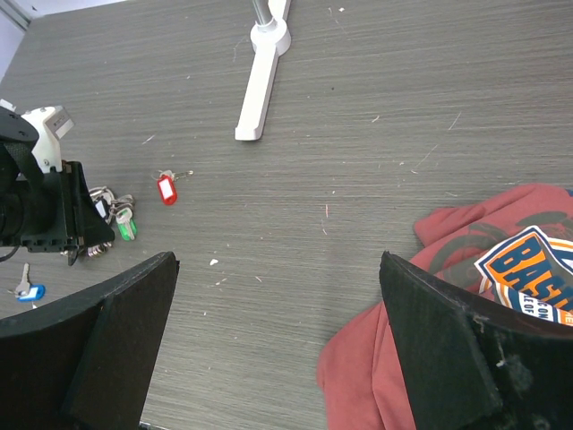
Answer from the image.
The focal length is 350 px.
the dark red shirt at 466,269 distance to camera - 30.6 centimeters.
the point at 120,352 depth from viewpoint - 10.0 centimeters.
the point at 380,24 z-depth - 49.9 centimeters.
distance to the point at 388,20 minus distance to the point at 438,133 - 8.2 centimeters.
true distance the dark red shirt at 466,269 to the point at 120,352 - 29.2 centimeters.
